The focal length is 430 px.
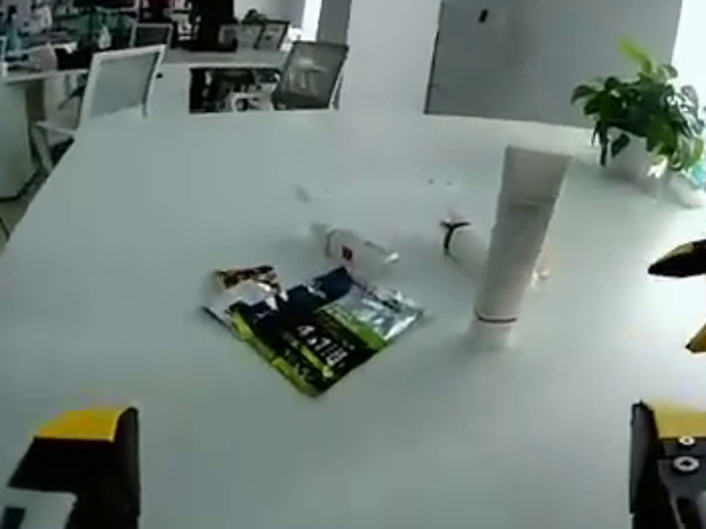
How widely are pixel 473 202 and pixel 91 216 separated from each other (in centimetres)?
59.7

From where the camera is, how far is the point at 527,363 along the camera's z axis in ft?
1.186

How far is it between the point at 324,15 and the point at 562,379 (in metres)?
3.280

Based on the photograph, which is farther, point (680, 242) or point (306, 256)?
point (680, 242)

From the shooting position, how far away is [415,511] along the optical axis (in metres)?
0.238

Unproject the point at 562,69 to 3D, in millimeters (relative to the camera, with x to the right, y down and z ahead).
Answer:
(1522, -1406, 2590)

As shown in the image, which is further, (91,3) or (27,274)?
(91,3)

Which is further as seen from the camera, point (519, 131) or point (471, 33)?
point (471, 33)

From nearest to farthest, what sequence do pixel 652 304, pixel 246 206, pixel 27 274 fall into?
pixel 27 274 → pixel 652 304 → pixel 246 206

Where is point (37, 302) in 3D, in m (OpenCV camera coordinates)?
(-0.332, 0.050, 0.354)

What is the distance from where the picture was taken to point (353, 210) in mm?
606

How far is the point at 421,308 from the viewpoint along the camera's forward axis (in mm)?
421

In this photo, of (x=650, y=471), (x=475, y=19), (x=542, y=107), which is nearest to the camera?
(x=650, y=471)

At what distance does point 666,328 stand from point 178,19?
4.881 m

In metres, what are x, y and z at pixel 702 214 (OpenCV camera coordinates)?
(0.878, -0.101, 0.798)

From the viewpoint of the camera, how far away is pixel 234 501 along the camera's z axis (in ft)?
0.762

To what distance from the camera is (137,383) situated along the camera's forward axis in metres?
0.301

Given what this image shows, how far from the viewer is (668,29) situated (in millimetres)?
1740

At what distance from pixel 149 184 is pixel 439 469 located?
0.589 meters

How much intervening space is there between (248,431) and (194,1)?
4.525 m

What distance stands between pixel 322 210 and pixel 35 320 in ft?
1.330

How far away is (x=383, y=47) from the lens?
277.9 cm

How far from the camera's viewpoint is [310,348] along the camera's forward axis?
1.172ft
